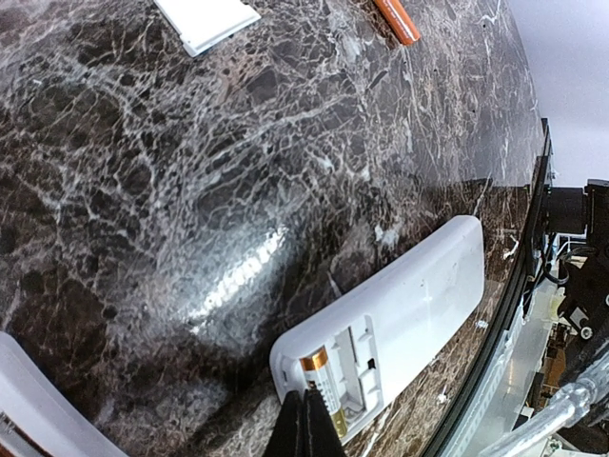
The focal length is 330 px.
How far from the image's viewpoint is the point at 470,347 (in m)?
0.218

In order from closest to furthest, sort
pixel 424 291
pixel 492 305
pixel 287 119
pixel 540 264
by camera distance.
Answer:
1. pixel 287 119
2. pixel 424 291
3. pixel 492 305
4. pixel 540 264

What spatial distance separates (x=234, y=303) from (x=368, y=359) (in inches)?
2.03

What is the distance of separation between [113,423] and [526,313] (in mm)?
462

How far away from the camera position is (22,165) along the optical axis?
5.4cm

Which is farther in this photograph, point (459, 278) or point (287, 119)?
point (459, 278)

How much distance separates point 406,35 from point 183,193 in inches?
4.90

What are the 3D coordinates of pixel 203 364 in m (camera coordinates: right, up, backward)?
(-0.027, -0.038, -0.085)

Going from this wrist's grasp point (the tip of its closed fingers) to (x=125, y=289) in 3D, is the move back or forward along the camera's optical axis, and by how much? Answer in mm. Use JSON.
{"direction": "back", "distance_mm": 21}

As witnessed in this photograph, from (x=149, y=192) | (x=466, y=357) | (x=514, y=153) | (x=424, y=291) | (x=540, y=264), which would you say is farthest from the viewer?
(x=540, y=264)

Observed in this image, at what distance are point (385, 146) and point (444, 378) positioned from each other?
0.164 meters

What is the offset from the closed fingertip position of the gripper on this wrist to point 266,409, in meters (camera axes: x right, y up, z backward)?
(-0.013, -0.008, -0.008)

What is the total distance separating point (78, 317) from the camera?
6.4 centimetres

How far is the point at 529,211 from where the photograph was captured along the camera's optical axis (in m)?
0.324

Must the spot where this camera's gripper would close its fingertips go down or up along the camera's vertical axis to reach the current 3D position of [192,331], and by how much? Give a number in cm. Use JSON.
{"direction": "up", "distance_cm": 2.6}

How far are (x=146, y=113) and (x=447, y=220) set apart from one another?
0.160 meters

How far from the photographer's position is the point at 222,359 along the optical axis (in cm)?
8.9

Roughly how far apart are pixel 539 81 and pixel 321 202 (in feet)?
1.795

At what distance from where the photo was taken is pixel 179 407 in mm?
81

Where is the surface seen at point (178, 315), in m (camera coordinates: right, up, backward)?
(-0.031, -0.023, -0.080)

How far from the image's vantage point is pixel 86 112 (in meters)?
0.062

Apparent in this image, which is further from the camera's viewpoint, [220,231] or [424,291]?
[424,291]

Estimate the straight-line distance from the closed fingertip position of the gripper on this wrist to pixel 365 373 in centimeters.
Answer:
2.6

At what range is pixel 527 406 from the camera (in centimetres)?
57.8

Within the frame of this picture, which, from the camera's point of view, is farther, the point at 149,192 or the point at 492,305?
the point at 492,305

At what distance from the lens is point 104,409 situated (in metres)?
0.067

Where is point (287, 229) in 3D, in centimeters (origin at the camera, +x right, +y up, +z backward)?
(-0.3, 0.0, -10.1)
